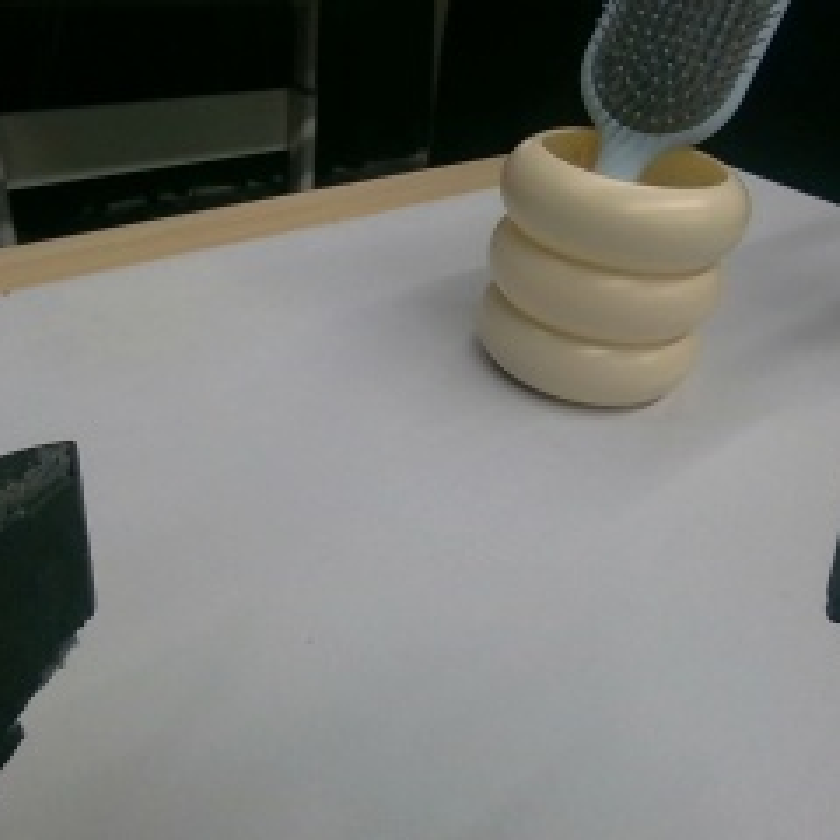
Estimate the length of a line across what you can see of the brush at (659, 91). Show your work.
True size: about 6.6 cm
Endpoints: (582, 91), (743, 91)
Apparent size = 743 - 582 = 161 px
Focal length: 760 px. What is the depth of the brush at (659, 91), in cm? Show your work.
Depth = focal length * true size / apparent size = 760 * 6.6 / 161 = 31.2 cm
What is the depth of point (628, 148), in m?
0.33
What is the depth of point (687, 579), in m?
0.27
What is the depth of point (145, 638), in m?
0.22
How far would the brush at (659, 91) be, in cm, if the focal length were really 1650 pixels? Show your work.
Depth = focal length * true size / apparent size = 1650 * 6.6 / 161 = 67.6 cm
